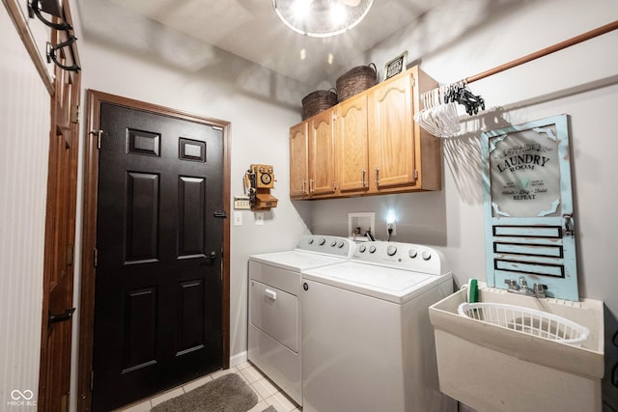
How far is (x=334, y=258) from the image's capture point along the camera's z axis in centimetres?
212

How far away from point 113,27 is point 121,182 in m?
1.11

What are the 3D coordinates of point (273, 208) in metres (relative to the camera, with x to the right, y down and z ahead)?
(-0.36, 0.03, 2.49)

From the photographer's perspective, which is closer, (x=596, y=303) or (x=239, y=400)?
(x=596, y=303)

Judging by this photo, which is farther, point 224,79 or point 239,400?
point 224,79

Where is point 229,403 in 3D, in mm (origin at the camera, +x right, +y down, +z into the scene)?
(-550, 1366, 1691)

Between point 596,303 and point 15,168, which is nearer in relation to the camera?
point 15,168

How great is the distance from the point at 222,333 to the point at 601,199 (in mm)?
2583

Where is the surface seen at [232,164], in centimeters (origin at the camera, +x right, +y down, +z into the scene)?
(-69, -38, 221)

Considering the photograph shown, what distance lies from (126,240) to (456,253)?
227 centimetres

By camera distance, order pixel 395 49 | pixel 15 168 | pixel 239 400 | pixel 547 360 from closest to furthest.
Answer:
pixel 15 168
pixel 547 360
pixel 239 400
pixel 395 49

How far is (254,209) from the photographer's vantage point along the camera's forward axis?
233 centimetres

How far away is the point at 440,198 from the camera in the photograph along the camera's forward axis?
1.73m

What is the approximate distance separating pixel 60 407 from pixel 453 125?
2599 millimetres

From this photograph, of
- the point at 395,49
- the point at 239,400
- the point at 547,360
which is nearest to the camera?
the point at 547,360

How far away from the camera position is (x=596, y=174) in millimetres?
1184

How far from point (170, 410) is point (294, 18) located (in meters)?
2.54

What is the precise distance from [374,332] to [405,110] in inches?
53.2

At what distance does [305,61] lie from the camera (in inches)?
94.8

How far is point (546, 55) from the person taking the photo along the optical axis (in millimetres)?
1279

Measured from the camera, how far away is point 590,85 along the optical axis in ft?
3.93

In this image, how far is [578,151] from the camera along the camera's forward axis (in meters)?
1.23

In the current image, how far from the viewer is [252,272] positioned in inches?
86.1
